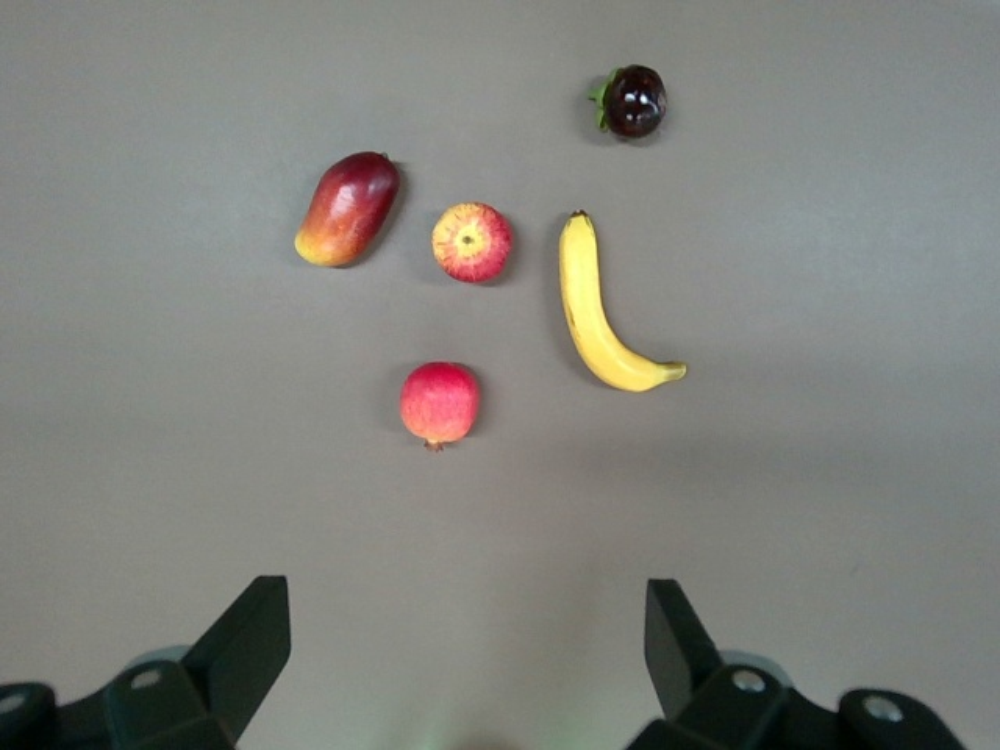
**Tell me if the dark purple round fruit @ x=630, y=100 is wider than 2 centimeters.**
Yes

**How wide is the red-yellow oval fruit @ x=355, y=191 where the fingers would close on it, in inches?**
Close to 2.5 inches.

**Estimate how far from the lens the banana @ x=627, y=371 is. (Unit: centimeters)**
That's 58.5 centimeters.

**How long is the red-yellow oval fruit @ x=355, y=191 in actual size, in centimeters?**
It comes to about 11.3 centimeters.

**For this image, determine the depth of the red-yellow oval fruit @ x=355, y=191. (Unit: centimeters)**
Maybe 54.3 centimeters.

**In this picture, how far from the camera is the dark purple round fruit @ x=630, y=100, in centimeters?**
Looks like 53.1 centimeters.

